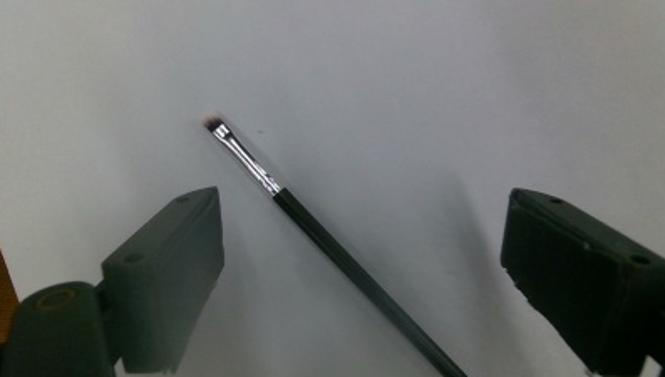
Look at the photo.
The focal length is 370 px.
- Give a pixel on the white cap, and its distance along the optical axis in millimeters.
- No white cap in this image.
- Would you say point (583, 25) sits under 59 millimeters away from the camera? True or false?
- False.
- Point to the thin black makeup brush.
- (327, 242)
- How far apart, point to point, are point (489, 329) and point (476, 359)?
- 12 millimeters.
